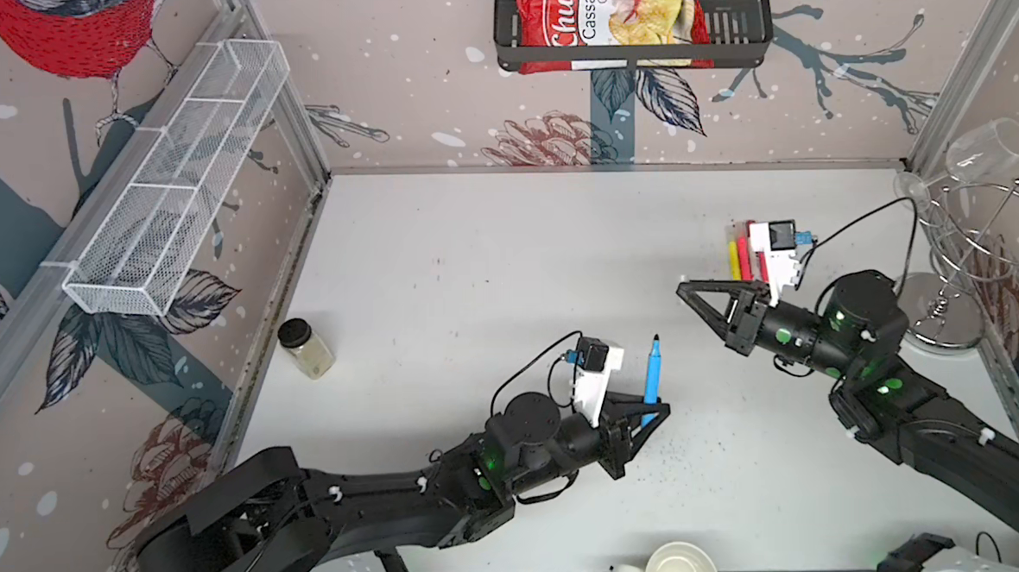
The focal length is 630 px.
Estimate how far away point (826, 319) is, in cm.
61.8
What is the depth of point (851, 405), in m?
0.610
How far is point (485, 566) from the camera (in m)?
0.792
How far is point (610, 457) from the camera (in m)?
0.679
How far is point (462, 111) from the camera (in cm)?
118.5
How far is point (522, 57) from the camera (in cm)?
93.1
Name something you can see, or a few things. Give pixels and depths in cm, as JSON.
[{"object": "chrome glass holder stand", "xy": [992, 240], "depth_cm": 103.2}, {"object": "red cassava chips bag", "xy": [579, 7], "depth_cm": 89.9}, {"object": "small glass spice jar", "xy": [300, 340], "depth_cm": 88.1}]
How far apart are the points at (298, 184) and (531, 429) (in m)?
0.861
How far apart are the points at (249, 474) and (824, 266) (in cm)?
91.2
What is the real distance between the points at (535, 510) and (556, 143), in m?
0.672
